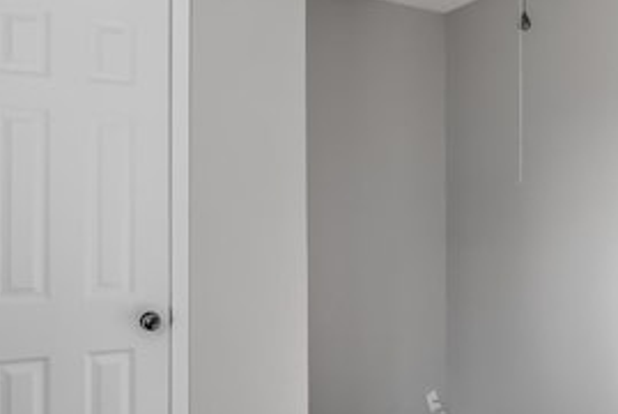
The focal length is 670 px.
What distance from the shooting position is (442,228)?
3887 millimetres

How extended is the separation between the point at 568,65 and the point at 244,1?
1.45 m

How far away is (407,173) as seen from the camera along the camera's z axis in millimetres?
3813

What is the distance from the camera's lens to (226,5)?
267cm

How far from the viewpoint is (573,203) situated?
2912 millimetres

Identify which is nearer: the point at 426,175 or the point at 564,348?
the point at 564,348

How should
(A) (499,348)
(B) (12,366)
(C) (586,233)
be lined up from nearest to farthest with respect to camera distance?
(B) (12,366), (C) (586,233), (A) (499,348)

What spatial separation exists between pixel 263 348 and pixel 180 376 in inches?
12.6

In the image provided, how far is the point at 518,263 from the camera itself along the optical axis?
3277 millimetres

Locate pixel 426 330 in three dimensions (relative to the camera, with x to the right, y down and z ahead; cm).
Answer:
(69, 72, 383)

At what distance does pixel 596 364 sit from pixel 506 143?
1221 mm

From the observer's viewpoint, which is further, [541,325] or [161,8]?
[541,325]

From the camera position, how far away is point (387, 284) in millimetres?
3764

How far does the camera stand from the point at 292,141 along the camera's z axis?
9.11 feet

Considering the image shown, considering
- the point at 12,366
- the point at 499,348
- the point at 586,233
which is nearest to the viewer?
the point at 12,366

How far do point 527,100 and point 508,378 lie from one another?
4.74 feet

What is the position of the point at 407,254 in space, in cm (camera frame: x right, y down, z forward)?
(58, 27, 381)

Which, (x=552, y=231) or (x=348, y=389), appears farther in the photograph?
(x=348, y=389)

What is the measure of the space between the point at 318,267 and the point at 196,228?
1155 millimetres

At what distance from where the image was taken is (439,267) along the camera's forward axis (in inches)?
152

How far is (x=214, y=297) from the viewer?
8.67 feet

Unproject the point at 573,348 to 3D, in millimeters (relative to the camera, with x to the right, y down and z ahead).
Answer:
(1225, 660, 2915)

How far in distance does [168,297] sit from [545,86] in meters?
1.93
